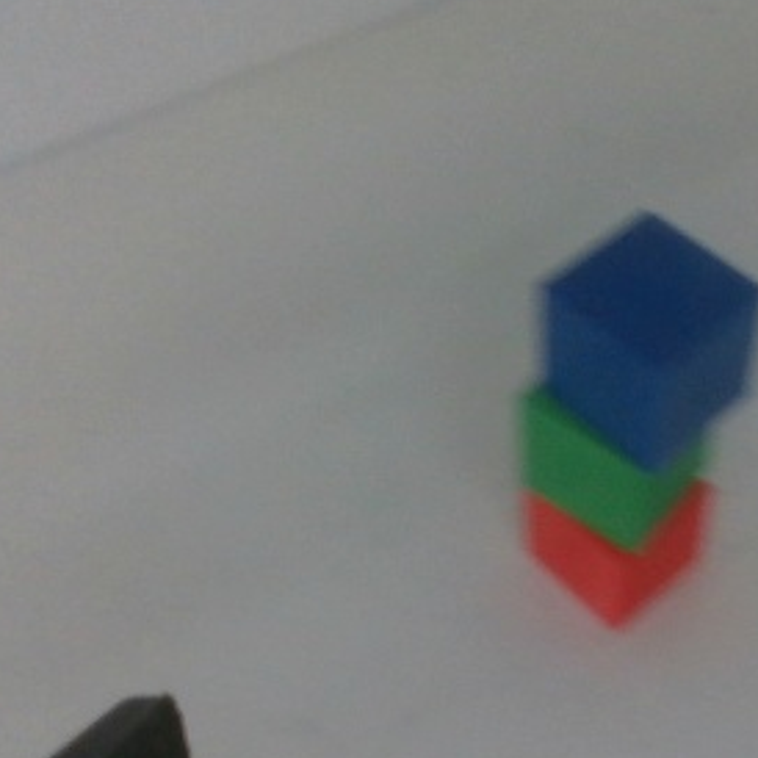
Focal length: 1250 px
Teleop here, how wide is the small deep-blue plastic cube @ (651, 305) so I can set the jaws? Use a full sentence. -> The breadth of the small deep-blue plastic cube @ (651, 305) is about 7.1 cm.
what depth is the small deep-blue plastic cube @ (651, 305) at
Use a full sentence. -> The small deep-blue plastic cube @ (651, 305) appears at a camera distance of 38.3 cm.
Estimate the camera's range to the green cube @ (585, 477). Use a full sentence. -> Looking through the camera, the green cube @ (585, 477) is about 43.5 cm away.
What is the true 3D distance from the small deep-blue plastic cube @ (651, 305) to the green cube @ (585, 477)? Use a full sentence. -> The Euclidean distance from the small deep-blue plastic cube @ (651, 305) to the green cube @ (585, 477) measures 7.7 cm.
